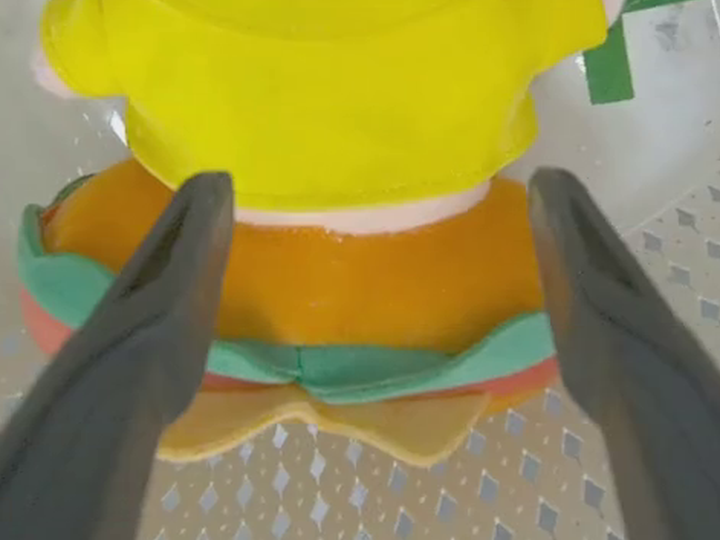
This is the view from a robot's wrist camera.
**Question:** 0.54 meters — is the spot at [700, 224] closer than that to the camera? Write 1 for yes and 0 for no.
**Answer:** 1

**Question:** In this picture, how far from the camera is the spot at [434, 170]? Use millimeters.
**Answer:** around 161 millimeters

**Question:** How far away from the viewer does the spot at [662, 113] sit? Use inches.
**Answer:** around 9.3 inches

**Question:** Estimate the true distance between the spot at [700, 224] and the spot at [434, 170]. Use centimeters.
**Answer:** around 11.2 centimeters

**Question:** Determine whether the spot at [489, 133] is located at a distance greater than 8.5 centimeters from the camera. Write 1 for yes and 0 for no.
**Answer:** 1

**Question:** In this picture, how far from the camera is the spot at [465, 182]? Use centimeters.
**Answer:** around 16.3 centimeters

